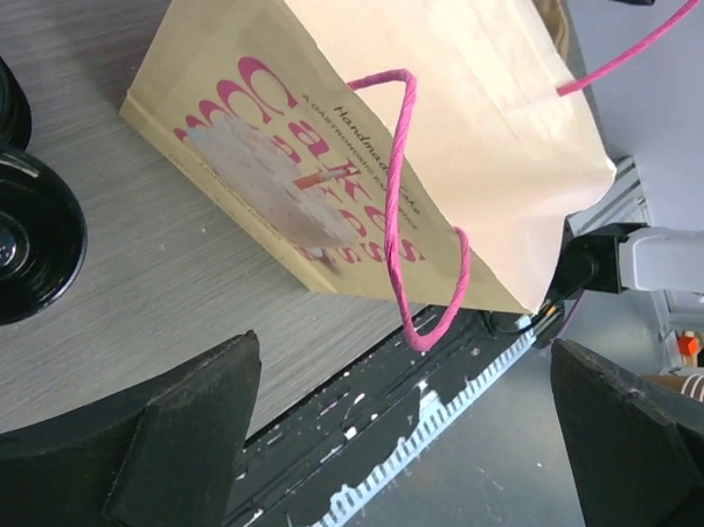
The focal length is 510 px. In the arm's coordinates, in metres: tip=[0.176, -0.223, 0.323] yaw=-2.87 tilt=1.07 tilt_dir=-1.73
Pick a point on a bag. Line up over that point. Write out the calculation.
Bag: pixel (242, 102)
Spot straight below the gripper: (169, 320)
Gap right in the image ≈ -0.007 m (measured in the arm's xy plane; from this camera angle, the point appears right of the landing spot)
Gap up in the image ≈ 0.114 m
Image right, in the arm's axes = (cos(yaw), sin(yaw)) = (cos(-2.87), sin(-2.87)) = (-0.963, -0.268)
Image up, in the arm's axes = (-sin(yaw), cos(yaw)) = (0.268, -0.963)
Move = gap right × image right + gap up × image up = -0.007 × (-0.963, -0.268) + 0.114 × (0.268, -0.963) = (0.037, -0.108) m
Target = tip + move = (0.176, -0.223) + (0.037, -0.108) = (0.213, -0.331) m
Distance to move = √(0.037² + (-0.108)²) = 0.114 m
Lined up already (within 0.02 m)? 0.114 ≥ 0.02, so no
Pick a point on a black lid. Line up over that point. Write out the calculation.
Black lid: pixel (1, 222)
Spot straight below the gripper: (169, 320)
Gap right in the image ≈ -0.105 m
Gap up in the image ≈ 0.063 m
Image right, in the arm's axes = (cos(yaw), sin(yaw)) = (cos(-2.87), sin(-2.87)) = (-0.963, -0.268)
Image up, in the arm's axes = (-sin(yaw), cos(yaw)) = (0.268, -0.963)
Move = gap right × image right + gap up × image up = -0.105 × (-0.963, -0.268) + 0.063 × (0.268, -0.963) = (0.118, -0.033) m
Target = tip + move = (0.176, -0.223) + (0.118, -0.033) = (0.294, -0.256) m
Distance to move = √(0.118² + (-0.033)²) = 0.123 m
Lined up already (within 0.02 m)? 0.123 ≥ 0.02, so no
